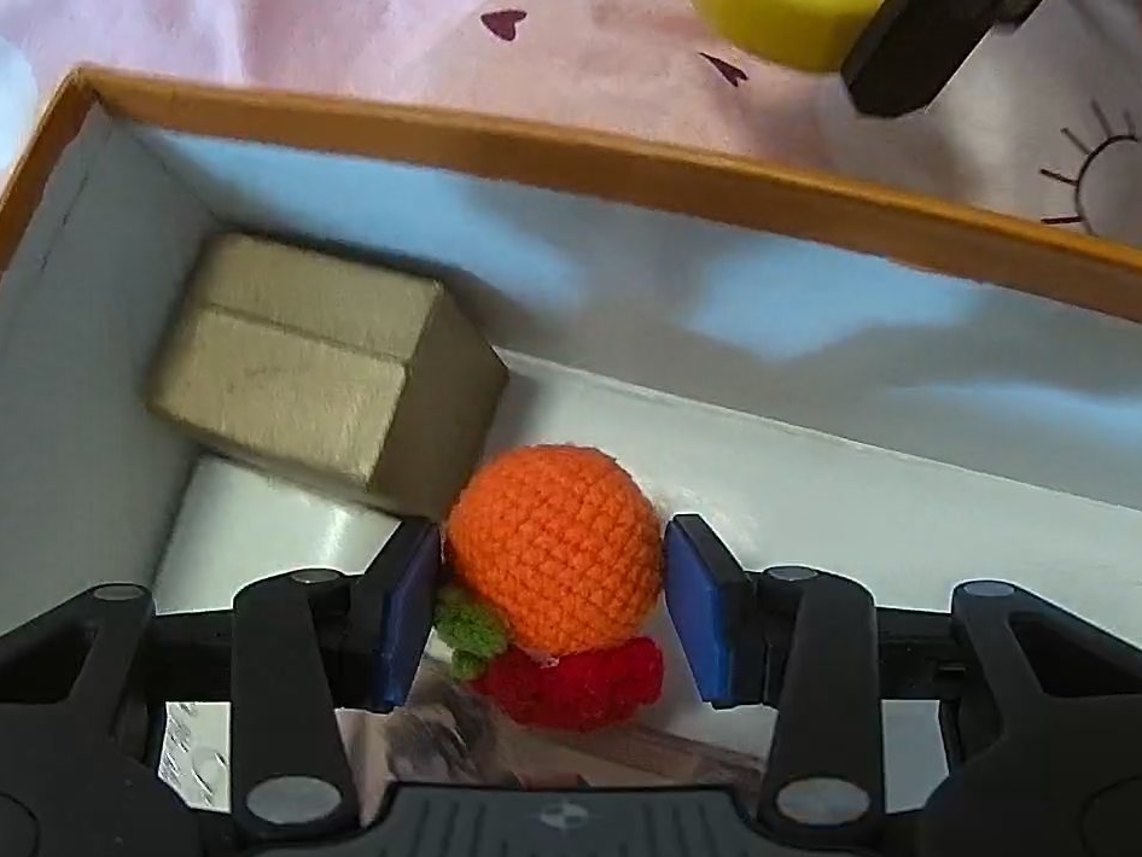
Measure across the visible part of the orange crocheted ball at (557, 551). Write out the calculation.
True size ≈ 3.0 cm
Opposite edges: (493, 606), (636, 485)
Apparent size = √((636 − 493)² + (606 − 485)²) = 187 px
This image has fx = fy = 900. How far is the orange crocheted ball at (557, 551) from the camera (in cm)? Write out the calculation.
Depth = focal length × true size / apparent size = 900 × 3.0 / 187 = 14.4 cm
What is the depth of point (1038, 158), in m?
0.21
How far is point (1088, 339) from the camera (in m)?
0.12
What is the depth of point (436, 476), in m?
0.19
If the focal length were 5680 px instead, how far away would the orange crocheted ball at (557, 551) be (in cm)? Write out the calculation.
Depth = focal length × true size / apparent size = 5680 × 3.0 / 187 = 91.1 cm
